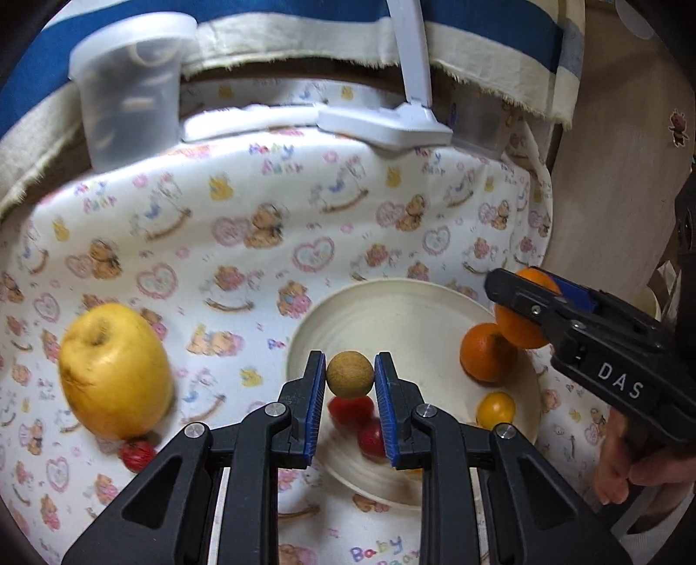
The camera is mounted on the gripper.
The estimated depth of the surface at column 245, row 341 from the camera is 21 cm.
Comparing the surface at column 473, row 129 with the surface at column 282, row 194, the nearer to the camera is the surface at column 282, row 194.
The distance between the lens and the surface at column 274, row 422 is 7 cm.
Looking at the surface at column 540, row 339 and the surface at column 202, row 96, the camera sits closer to the surface at column 540, row 339.
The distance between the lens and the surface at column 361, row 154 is 18 cm.
